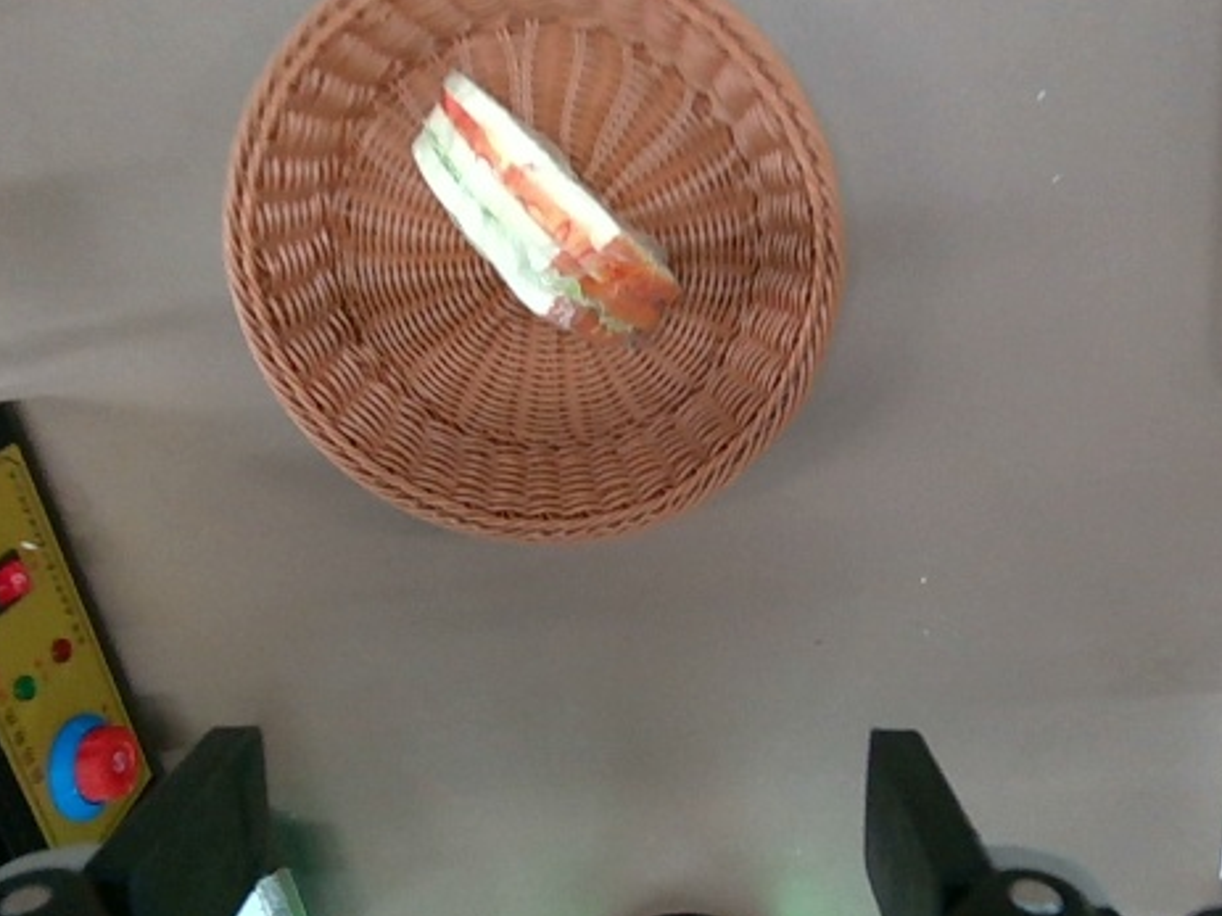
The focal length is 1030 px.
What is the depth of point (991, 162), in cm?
51.9
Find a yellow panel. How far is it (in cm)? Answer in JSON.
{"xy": [22, 642], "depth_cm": 54.6}
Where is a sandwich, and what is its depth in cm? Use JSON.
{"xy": [539, 204], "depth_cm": 42.6}
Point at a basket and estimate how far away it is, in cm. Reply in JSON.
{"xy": [410, 405], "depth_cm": 55.3}
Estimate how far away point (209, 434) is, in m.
0.578
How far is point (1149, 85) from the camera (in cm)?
50.4
